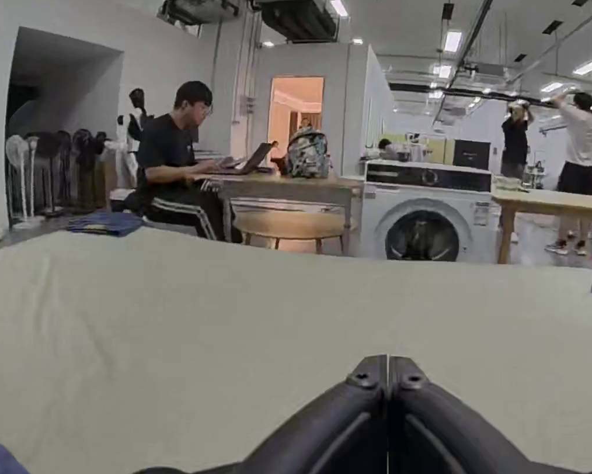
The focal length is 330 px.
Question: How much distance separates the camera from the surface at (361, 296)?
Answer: roughly 0.75m

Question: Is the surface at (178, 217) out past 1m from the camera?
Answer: yep

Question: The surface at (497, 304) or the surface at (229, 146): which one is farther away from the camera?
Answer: the surface at (229, 146)

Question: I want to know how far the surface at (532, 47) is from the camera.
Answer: roughly 5.70m

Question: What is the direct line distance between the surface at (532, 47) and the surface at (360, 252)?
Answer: roughly 8.16m

